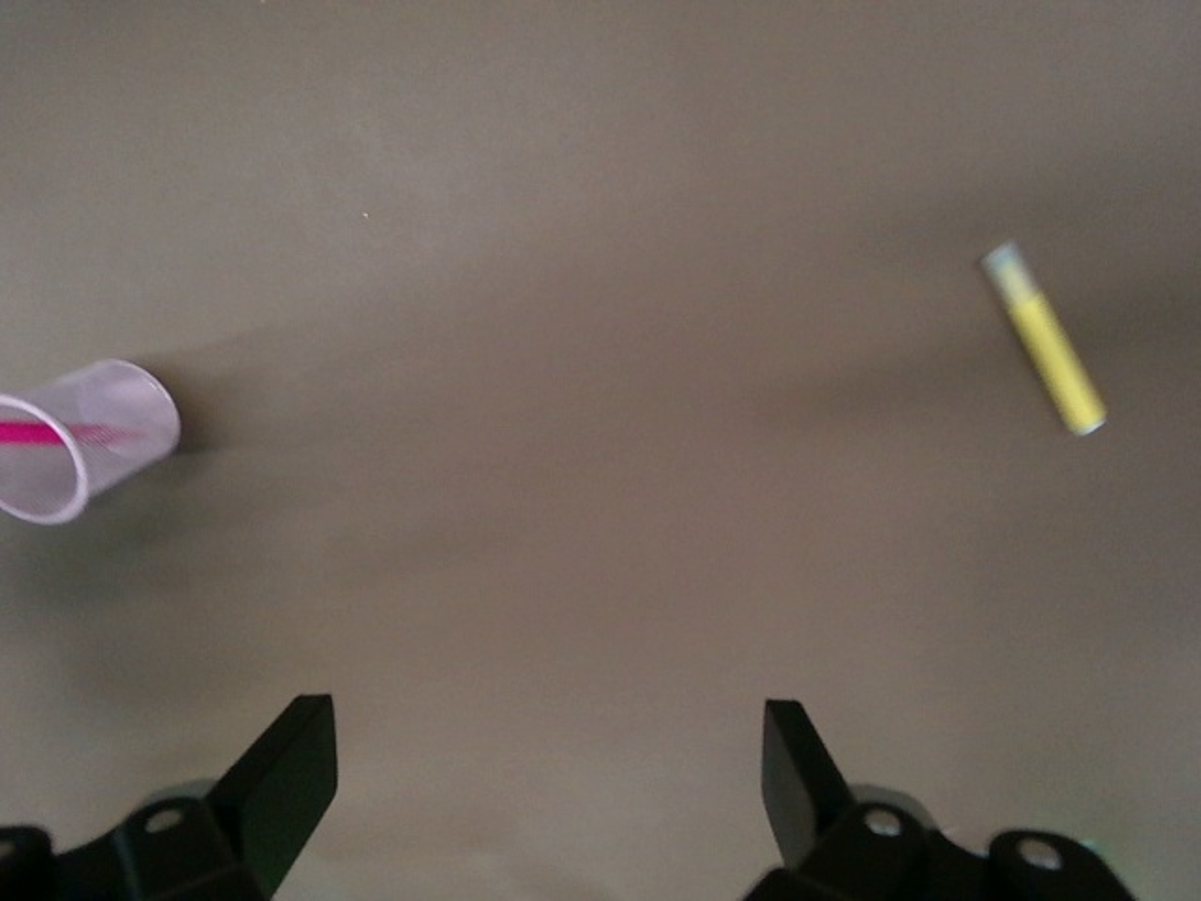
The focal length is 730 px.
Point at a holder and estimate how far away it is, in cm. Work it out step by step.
Pixel: (115, 417)
Edge pixels: (62, 378), (100, 494)
Apparent size = √((100 - 62)² + (494 - 378)²) = 122 px
Physical size ≈ 8.2 cm
Distance = focal length · physical size / apparent size = 730 · 8.2 / 122 = 49.1 cm
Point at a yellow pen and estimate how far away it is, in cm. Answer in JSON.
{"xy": [1044, 340], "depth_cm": 43.8}
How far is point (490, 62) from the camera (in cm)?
43.3
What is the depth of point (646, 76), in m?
0.424
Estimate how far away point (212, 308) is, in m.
0.521
